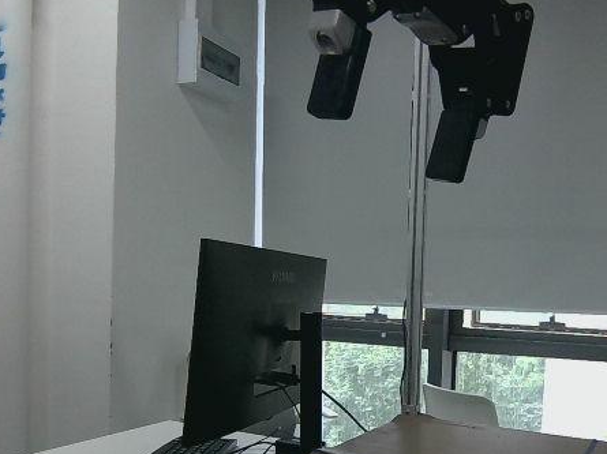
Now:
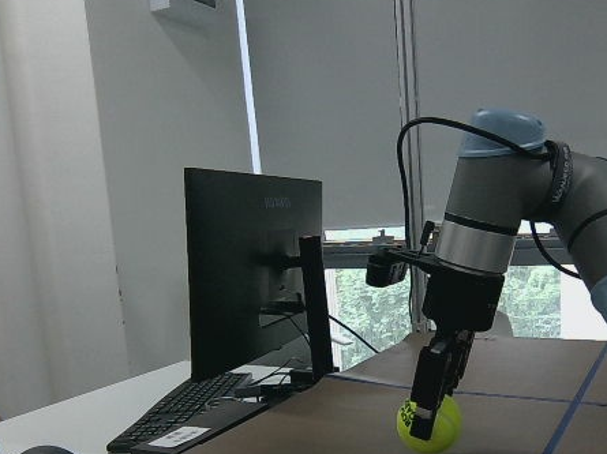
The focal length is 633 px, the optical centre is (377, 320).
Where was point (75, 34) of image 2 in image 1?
[103, 97]
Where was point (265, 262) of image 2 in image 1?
[265, 332]
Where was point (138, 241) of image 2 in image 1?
[136, 297]
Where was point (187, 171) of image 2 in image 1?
[203, 241]
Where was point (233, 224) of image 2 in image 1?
[241, 294]
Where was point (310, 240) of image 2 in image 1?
[311, 316]
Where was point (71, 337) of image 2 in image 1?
[55, 386]
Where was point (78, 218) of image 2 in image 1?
[80, 269]
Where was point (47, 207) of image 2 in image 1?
[50, 256]
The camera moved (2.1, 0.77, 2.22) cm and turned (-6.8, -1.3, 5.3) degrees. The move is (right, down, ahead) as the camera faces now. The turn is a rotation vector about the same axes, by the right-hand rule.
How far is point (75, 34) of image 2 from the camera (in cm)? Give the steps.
In image 1: (103, 97)
Lens distortion: small
Corrected for the turn = (103, 97) rotated by (6.8, 1.3, -5.3) degrees = (84, 39)
Shift in x = 84 - 75 = 9 px, too small to triangulate
Depth: about 202.7 cm
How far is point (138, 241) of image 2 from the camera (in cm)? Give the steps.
In image 1: (136, 297)
Lens distortion: small
Corrected for the turn = (136, 297) rotated by (6.8, 1.3, -5.3) degrees = (146, 244)
Shift in x = 146 - 138 = 8 px, too small to triangulate
Depth: about 222.0 cm
